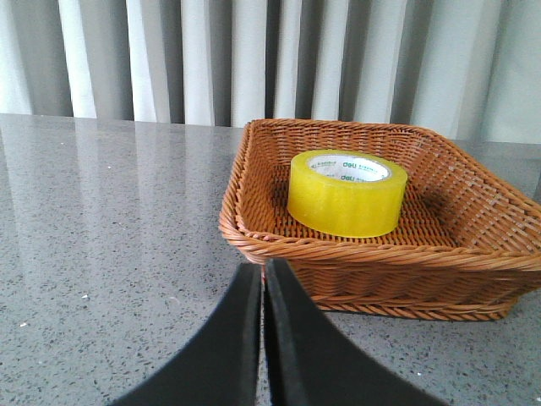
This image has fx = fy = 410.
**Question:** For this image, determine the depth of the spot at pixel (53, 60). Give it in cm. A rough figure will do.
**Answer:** Around 77 centimetres.

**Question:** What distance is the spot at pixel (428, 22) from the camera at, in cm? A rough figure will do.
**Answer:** Around 71 centimetres.

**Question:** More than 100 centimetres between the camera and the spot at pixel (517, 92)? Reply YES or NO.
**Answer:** NO.

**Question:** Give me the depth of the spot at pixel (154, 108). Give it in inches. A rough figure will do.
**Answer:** Around 30 inches.

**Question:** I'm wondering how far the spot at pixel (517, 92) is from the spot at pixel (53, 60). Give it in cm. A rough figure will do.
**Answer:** Around 84 centimetres.

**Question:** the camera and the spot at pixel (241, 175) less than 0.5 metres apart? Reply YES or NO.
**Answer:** YES.

